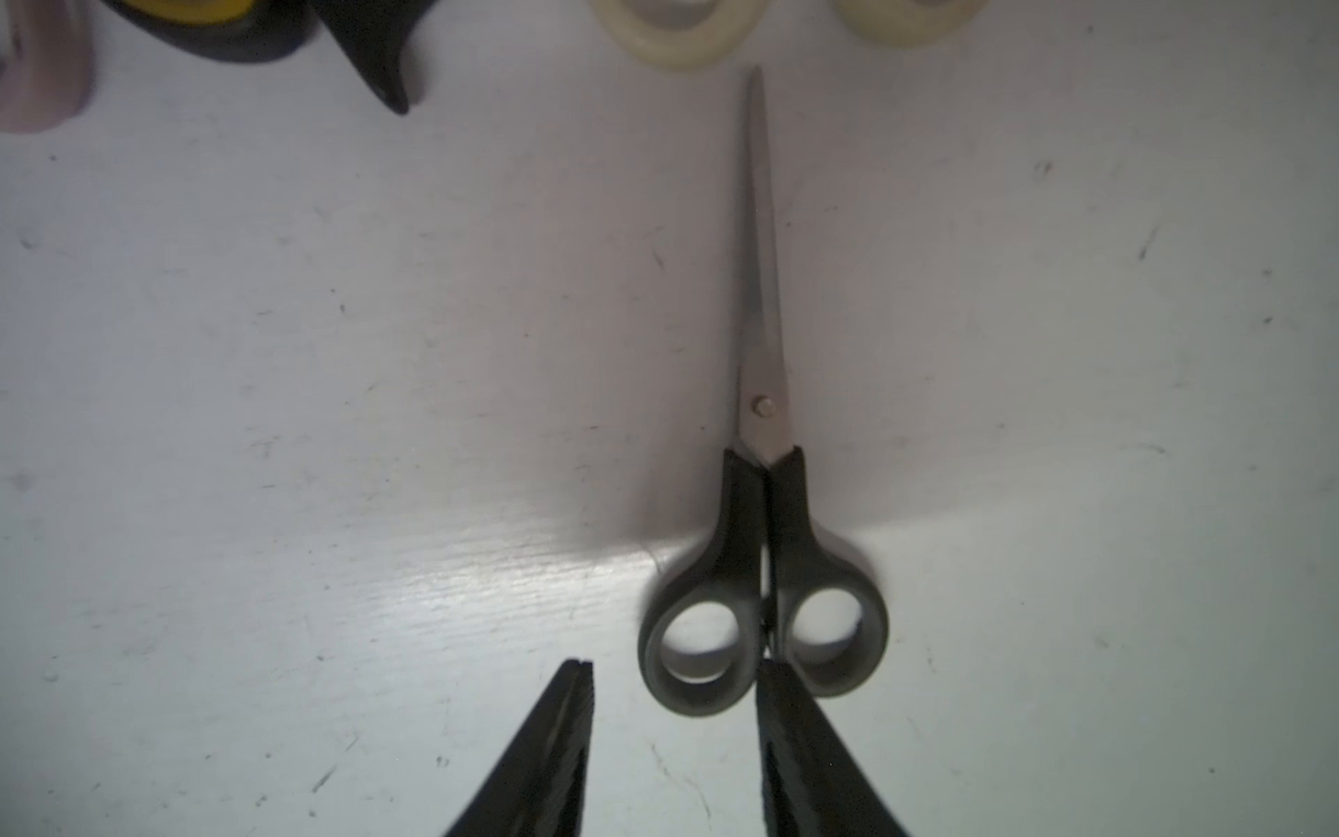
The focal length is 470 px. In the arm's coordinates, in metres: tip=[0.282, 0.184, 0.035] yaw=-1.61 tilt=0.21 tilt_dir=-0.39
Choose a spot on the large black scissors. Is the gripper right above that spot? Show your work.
Large black scissors: pixel (764, 492)
Going straight down, the gripper lands at: (663, 617)
Offset right in the picture ≈ 0.023 m
Offset up in the picture ≈ 0.030 m
Picture right, in the arm's axes = (cos(yaw), sin(yaw)) = (cos(-1.61), sin(-1.61)) = (-0.039, -0.999)
Picture up, in the arm's axes = (-sin(yaw), cos(yaw)) = (0.999, -0.039)
Move = offset right * picture right + offset up * picture up = 0.023 * (-0.039, -0.999) + 0.030 * (0.999, -0.039) = (0.029, -0.024) m
Target = tip + move = (0.282, 0.184) + (0.029, -0.024) = (0.311, 0.160) m
Length of the move = sqrt(0.029^2 + (-0.024)^2) = 0.038 m
Lined up (within 0.02 m)? 0.038 >= 0.02, so no
